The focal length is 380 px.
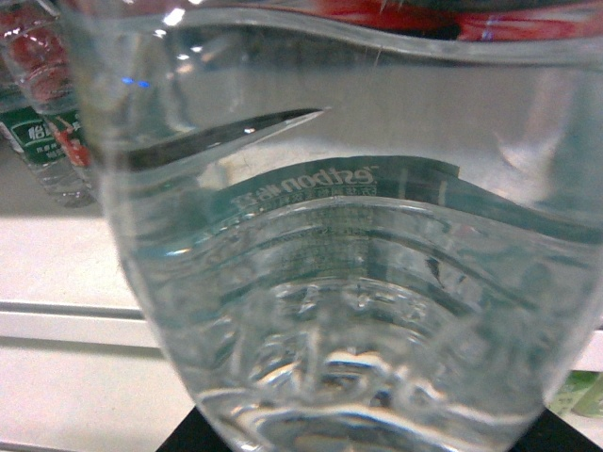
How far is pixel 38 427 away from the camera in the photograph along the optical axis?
1.656 feet

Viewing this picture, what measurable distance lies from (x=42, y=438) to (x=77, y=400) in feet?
0.18

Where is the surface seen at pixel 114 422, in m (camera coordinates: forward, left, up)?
(0.496, 0.257, -0.247)

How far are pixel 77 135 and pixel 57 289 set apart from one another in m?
0.14

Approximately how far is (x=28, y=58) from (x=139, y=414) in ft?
1.42

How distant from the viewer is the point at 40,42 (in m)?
0.28

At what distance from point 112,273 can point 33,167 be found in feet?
0.49

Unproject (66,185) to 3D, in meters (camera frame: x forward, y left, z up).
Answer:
(0.392, 0.254, 0.054)

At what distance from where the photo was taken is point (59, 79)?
29.4cm

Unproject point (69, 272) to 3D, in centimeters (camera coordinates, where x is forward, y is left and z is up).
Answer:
(34.0, 21.8, -3.3)

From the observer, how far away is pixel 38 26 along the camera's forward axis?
27.7 centimetres

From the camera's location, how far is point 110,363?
0.55 m

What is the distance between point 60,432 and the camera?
496 millimetres

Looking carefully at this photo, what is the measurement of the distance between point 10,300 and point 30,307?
0.02m

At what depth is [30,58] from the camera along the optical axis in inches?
11.22

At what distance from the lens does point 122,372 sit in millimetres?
542

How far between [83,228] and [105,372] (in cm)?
26.9

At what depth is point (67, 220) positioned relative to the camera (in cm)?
39.8
